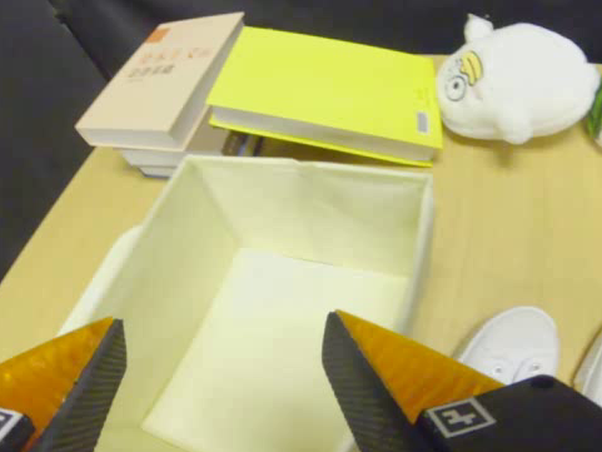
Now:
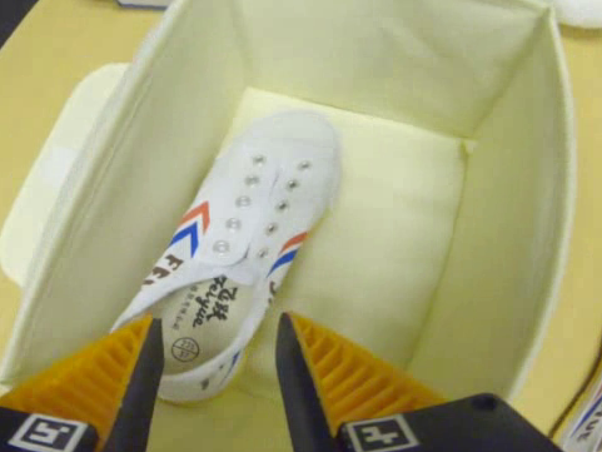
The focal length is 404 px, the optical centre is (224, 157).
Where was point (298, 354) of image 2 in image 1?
on the gripper
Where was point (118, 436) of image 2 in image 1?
on the gripper
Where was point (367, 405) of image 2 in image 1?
on the gripper
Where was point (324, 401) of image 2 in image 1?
on the gripper
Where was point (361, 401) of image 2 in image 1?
on the gripper
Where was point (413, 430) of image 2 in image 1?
on the gripper
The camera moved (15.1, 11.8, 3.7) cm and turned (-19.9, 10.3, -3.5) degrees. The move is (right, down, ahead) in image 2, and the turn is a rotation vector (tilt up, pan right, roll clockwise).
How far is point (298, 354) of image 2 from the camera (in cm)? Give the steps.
Match in image 1: it moves with the camera, so can't triangulate
Depth by eye: about 11.2 cm
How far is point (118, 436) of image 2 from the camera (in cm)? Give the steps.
Match in image 1: it moves with the camera, so can't triangulate
Depth by eye: about 6.7 cm
